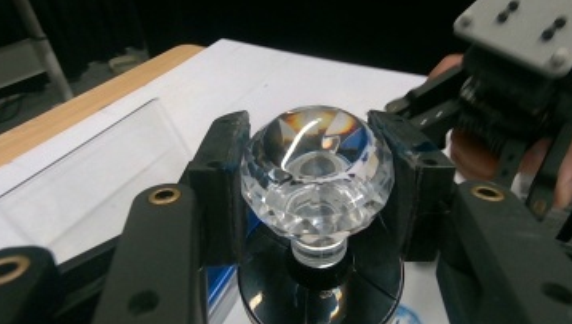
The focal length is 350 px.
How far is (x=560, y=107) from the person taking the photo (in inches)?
7.12

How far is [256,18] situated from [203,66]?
0.596 metres

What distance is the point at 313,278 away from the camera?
0.099 meters

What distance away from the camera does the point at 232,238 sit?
86mm

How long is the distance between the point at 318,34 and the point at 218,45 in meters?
0.424

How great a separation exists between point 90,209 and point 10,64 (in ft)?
5.417

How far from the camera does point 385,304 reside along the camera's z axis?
0.098 m

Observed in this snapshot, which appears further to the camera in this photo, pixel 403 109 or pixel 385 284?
pixel 403 109

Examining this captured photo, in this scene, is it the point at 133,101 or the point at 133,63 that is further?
the point at 133,63

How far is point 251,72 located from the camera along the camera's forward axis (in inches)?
21.41

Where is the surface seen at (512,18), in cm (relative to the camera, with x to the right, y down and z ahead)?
(10.1, -6.4, 15.2)

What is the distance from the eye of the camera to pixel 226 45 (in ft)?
2.076

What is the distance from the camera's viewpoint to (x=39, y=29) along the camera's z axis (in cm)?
149.3

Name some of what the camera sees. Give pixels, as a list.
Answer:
- crystal stamp (317,169)

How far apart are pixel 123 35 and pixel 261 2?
5.302ft

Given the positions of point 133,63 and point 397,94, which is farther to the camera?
point 133,63

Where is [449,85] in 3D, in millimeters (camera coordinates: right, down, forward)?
(103, -48, 215)

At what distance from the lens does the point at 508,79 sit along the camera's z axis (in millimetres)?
162
